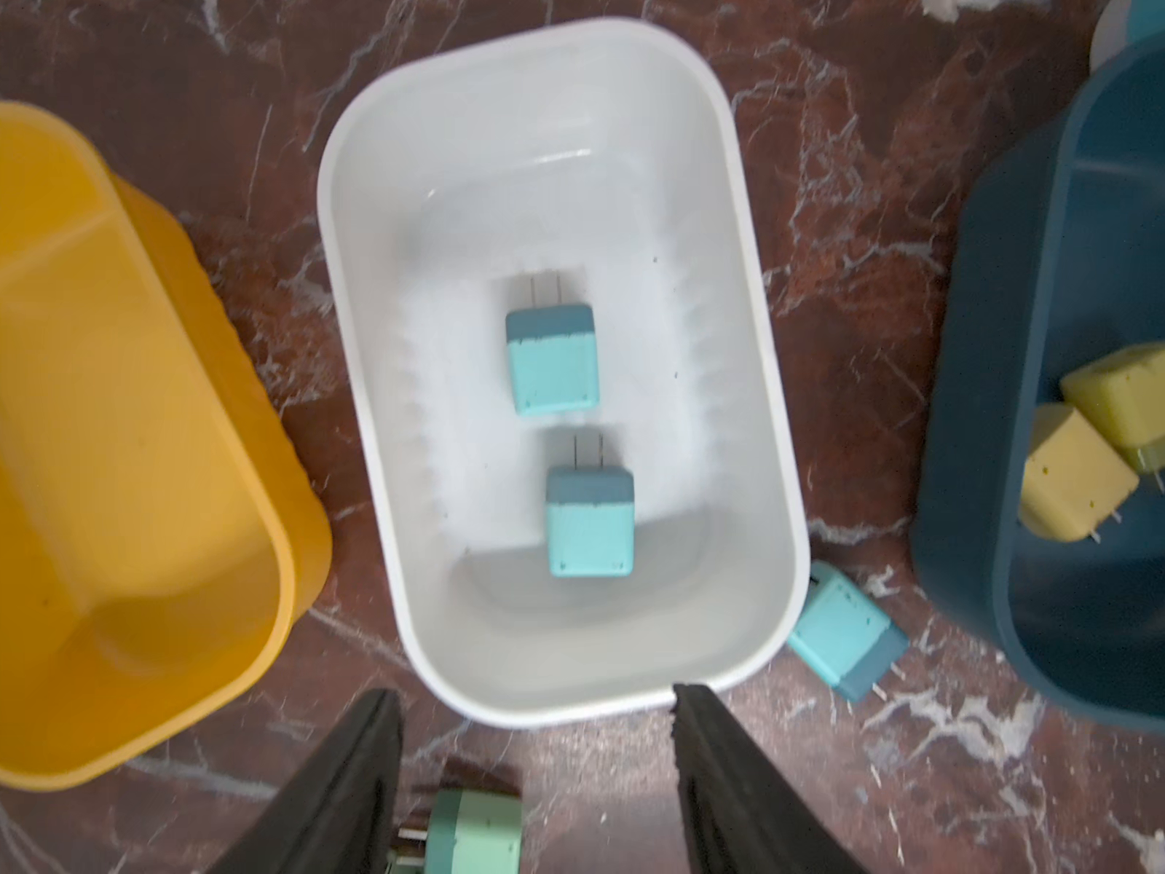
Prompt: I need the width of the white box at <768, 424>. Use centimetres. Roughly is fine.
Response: 16

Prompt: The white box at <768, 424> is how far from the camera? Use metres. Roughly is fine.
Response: 0.19

